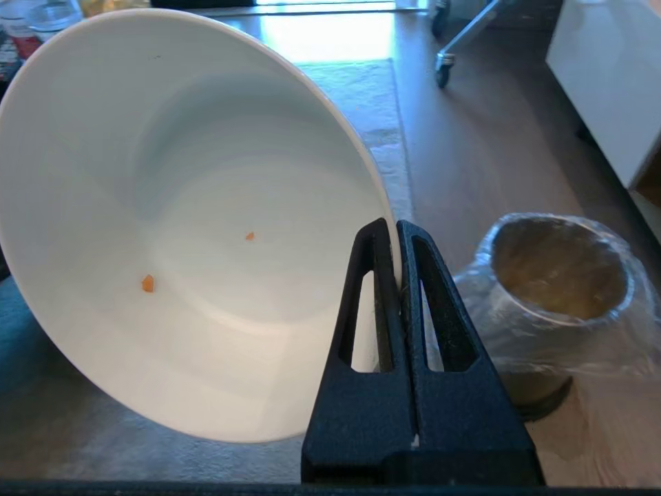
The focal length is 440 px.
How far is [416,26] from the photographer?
175.4cm

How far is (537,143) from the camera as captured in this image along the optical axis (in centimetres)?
125.2

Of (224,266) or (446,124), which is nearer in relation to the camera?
(224,266)

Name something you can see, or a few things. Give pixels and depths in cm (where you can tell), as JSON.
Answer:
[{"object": "bin", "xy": [560, 288]}, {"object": "dish", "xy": [191, 226], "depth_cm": 16.5}]

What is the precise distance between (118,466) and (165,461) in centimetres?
8.0

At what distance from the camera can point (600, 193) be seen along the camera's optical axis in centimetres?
110.8

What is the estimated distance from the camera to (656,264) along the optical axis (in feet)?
3.105

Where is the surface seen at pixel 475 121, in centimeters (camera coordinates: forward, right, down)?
(133.9, 44.9, -39.0)

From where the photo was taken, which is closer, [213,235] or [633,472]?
[213,235]

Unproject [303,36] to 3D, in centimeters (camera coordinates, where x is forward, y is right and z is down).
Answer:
(176.3, -10.3, -84.1)

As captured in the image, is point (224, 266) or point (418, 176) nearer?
point (224, 266)

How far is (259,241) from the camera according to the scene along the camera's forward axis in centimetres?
16.7

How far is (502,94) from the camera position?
1423 mm

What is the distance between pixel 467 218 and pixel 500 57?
0.821m

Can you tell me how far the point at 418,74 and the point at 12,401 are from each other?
1436mm

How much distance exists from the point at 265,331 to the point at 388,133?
4.060ft

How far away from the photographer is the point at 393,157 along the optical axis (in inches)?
49.44

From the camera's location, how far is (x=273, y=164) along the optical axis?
0.153 m
